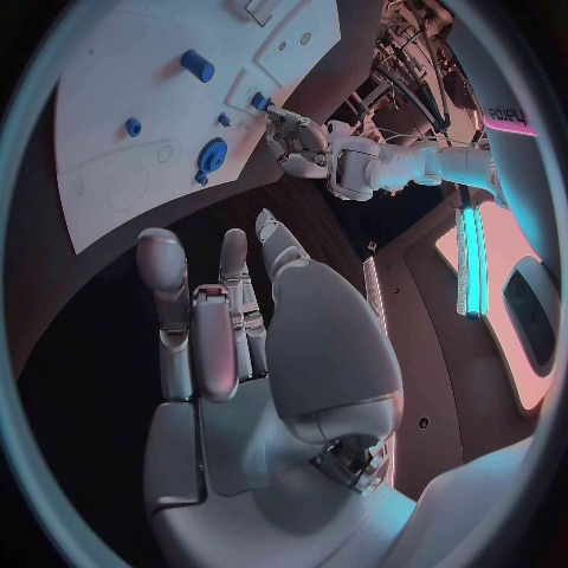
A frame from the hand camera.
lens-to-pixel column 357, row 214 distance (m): 2.53
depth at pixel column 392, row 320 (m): 1.61
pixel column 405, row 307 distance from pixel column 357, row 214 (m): 1.55
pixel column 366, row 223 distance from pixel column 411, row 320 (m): 1.64
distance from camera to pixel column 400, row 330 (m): 1.44
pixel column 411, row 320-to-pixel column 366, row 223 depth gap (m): 1.14
